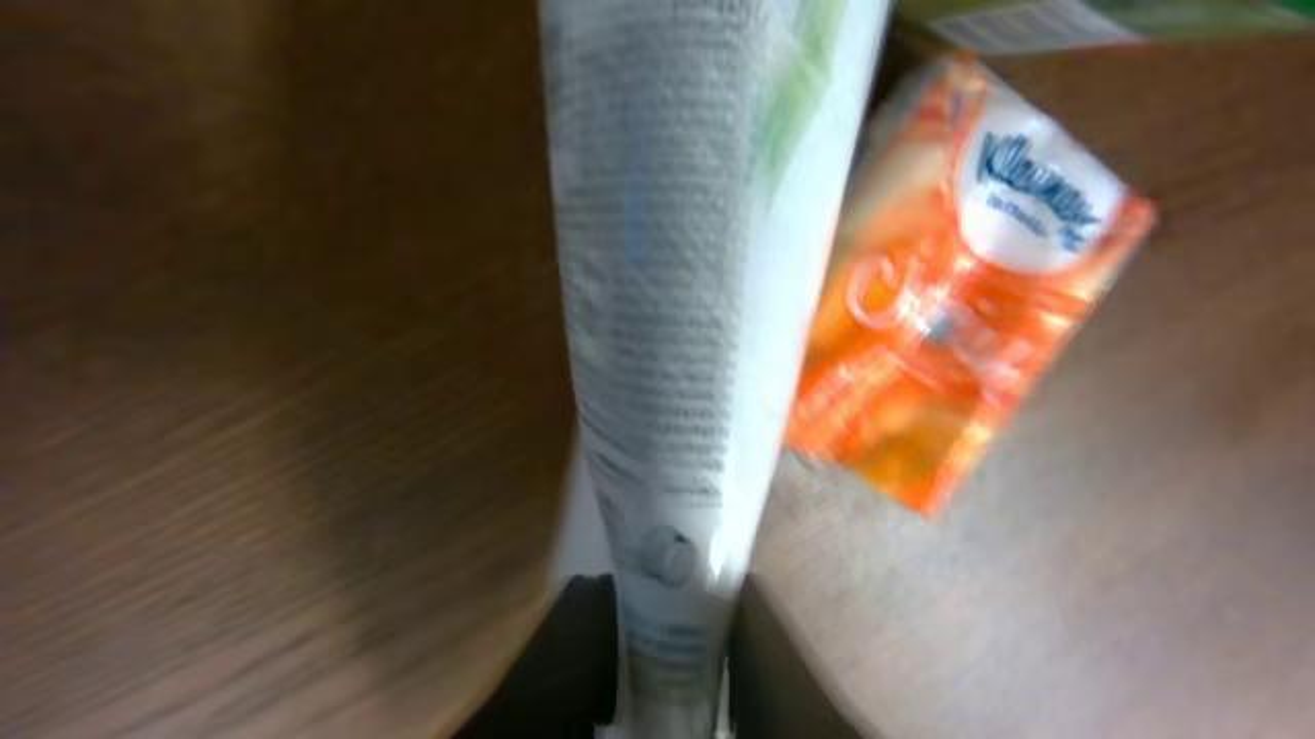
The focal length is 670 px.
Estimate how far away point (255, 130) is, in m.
0.108
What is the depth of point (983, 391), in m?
0.125
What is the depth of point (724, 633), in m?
0.074
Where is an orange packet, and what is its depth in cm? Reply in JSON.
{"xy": [993, 224], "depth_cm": 11.8}
